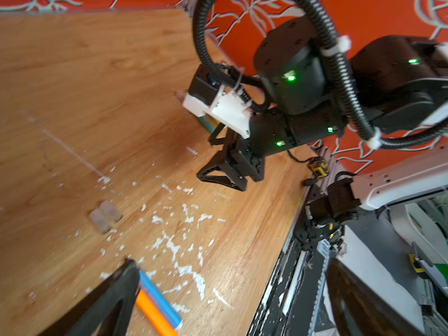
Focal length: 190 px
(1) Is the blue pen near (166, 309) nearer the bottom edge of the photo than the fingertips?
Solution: Yes.
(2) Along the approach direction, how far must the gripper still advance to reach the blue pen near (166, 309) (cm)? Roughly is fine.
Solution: It's 10 centimeters.
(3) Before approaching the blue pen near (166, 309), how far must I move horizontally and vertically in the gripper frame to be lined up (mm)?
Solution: The sideways and vertical offset from the gripper's axis to the blue pen near (166, 309) is 90 millimeters left and 217 millimeters down.
